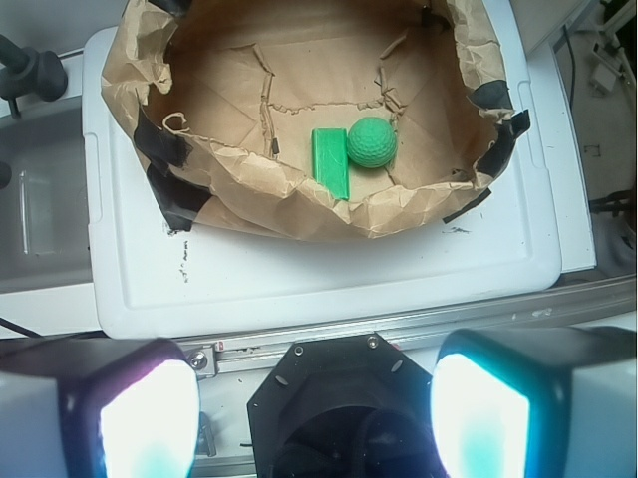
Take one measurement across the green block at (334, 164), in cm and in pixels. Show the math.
Physical span ≈ 3.1 cm
Endpoints: (312, 165), (348, 164)
Span in pixels = sqrt((348 - 312)^2 + (165 - 164)^2) = 36 px
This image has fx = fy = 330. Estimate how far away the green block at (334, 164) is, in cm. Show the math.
Depth = focal length * physical span / span in pixels = 330 * 3.1 / 36 = 28.4 cm
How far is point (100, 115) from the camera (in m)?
0.30
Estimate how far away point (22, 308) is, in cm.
31.3
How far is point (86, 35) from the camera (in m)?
0.31
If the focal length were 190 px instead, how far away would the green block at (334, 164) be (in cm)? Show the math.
Depth = focal length * physical span / span in pixels = 190 * 3.1 / 36 = 16.4 cm
